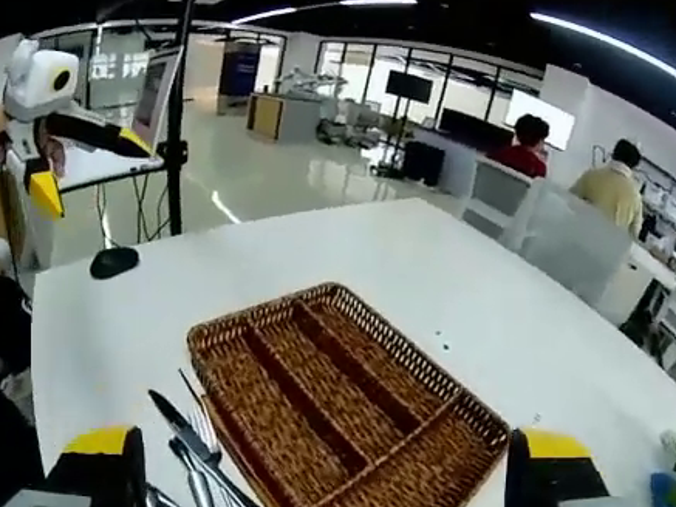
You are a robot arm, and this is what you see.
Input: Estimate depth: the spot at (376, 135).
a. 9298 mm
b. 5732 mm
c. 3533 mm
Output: b
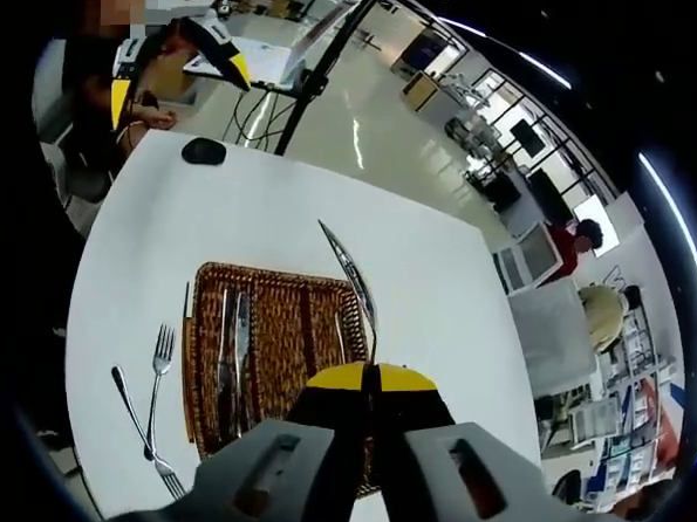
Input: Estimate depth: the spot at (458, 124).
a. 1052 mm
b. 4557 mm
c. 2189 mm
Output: b
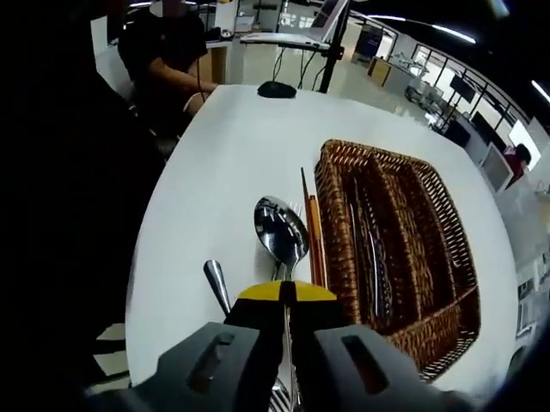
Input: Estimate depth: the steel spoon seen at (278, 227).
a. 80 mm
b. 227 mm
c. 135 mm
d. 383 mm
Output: c
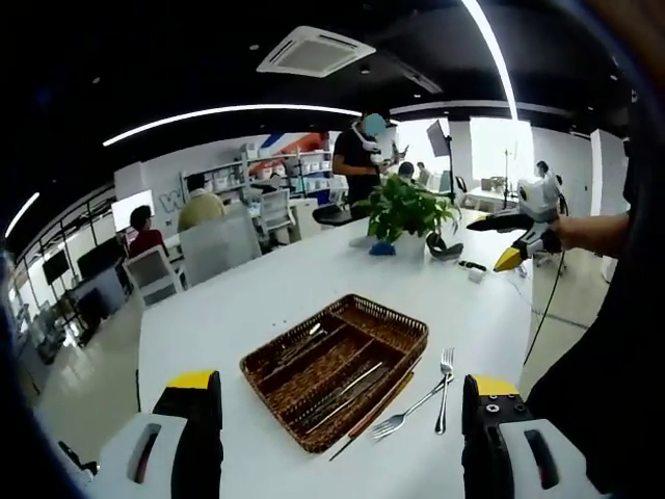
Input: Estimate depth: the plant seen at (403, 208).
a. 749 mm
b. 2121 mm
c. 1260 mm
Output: a
